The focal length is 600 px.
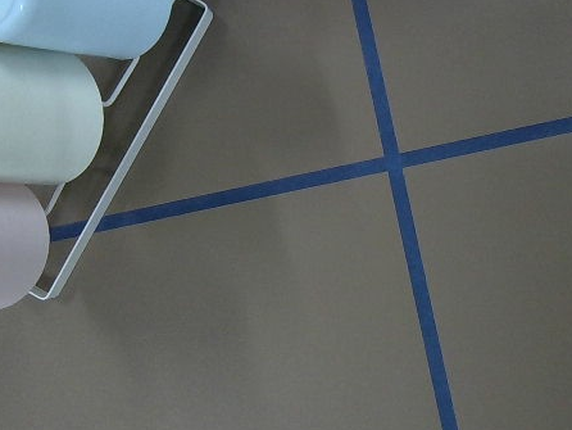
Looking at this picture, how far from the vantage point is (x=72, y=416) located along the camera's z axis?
420 millimetres

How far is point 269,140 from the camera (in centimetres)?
40.3

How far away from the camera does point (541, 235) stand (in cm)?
37.5

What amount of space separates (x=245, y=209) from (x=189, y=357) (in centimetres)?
10.6

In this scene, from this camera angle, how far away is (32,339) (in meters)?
0.42

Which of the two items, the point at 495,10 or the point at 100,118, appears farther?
the point at 495,10

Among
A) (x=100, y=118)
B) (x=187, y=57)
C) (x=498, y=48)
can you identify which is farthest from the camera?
(x=187, y=57)

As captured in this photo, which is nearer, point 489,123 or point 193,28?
point 489,123

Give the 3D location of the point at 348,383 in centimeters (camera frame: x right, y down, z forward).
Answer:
(4.1, 11.0, 39.3)

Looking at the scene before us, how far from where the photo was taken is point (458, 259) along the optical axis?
15.09 inches

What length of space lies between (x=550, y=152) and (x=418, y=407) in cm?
18.6

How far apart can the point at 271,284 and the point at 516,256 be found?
161 millimetres

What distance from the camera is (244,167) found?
40.5 centimetres

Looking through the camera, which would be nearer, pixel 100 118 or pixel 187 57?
pixel 100 118

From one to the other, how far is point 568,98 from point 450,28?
0.09 m

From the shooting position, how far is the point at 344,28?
0.40 meters

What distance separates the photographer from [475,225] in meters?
0.38

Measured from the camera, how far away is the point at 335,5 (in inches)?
15.65

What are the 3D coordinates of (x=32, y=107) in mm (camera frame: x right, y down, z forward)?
(-122, -52, 296)

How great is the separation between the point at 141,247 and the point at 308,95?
15.3 centimetres

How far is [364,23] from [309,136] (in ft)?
0.28

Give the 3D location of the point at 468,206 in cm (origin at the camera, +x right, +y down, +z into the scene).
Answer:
(11.9, -0.6, 38.3)

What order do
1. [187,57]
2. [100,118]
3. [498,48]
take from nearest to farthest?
1. [100,118]
2. [498,48]
3. [187,57]
